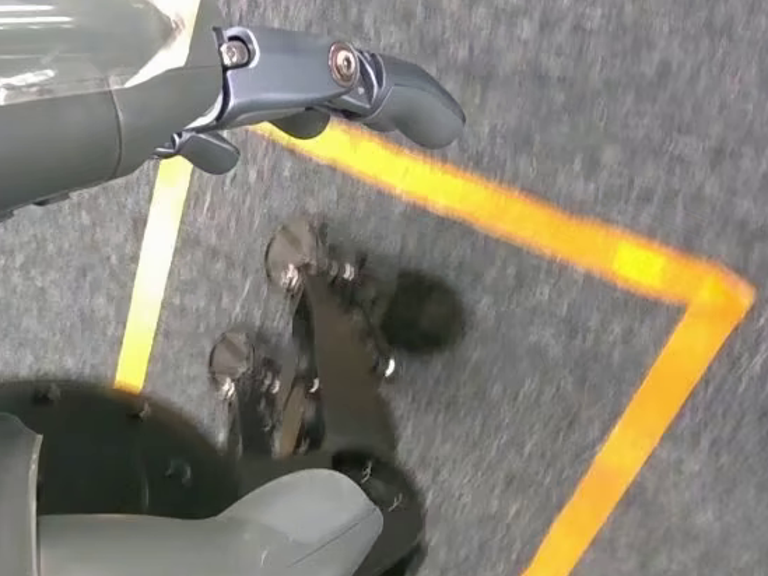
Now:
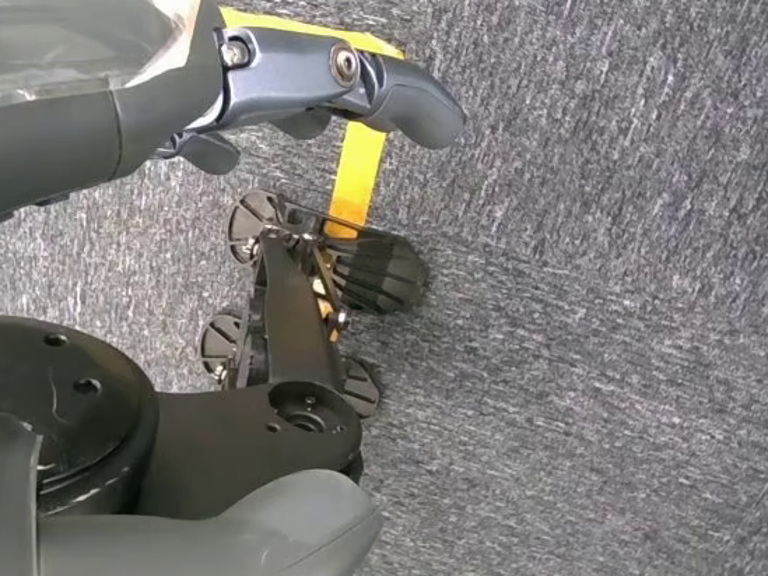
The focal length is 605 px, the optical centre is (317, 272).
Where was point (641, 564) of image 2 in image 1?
out of view
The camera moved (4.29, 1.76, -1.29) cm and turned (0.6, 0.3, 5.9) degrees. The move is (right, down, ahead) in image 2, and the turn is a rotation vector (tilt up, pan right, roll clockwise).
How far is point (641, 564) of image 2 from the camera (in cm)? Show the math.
In image 1: out of view, so can't triangulate
Estimated depth ≈ 65.2 cm
